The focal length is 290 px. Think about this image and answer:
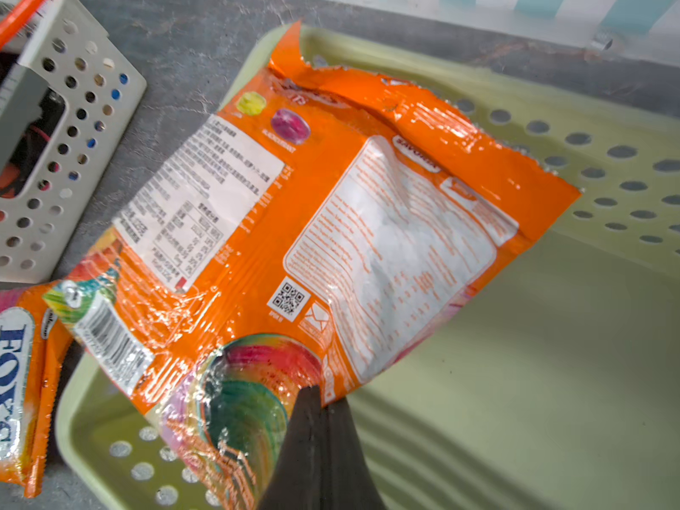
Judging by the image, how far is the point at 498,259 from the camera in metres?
0.094

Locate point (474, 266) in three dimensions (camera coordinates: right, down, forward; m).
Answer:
(0.042, 0.003, 0.093)

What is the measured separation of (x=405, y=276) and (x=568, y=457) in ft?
0.485

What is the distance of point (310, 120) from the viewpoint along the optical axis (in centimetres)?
11.2

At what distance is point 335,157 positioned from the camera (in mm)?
106

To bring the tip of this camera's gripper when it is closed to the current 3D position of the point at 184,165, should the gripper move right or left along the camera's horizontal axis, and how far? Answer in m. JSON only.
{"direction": "left", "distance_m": 0.058}

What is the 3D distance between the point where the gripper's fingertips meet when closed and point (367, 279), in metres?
0.044

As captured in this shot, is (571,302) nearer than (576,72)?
Yes

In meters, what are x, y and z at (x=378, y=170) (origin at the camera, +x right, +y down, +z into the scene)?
(0.013, -0.028, 0.101)

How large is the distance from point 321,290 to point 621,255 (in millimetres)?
181

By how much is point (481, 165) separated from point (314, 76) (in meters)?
0.076

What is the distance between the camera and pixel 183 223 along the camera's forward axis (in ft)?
0.344

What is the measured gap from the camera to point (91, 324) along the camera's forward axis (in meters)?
0.099

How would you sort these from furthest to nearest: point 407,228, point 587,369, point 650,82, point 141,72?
point 141,72 > point 650,82 > point 587,369 > point 407,228

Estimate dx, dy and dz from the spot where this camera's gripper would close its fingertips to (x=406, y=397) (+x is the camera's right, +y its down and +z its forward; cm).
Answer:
(4.5, 2.9, 7.7)

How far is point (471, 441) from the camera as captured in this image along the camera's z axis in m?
0.165

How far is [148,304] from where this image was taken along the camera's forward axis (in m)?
0.097

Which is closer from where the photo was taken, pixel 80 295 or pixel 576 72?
pixel 80 295

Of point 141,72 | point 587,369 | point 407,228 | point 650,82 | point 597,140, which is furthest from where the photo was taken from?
point 141,72

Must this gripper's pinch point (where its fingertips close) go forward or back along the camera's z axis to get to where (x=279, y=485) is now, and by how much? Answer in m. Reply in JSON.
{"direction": "back", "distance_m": 0.038}

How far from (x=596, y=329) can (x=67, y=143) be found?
1.227 feet

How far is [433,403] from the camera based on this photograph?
17.1 cm

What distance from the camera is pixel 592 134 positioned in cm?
12.0

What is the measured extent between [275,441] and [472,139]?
0.373ft

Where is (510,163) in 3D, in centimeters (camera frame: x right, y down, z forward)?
(5.8, -3.0, 10.2)

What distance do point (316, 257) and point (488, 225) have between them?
2.26 inches
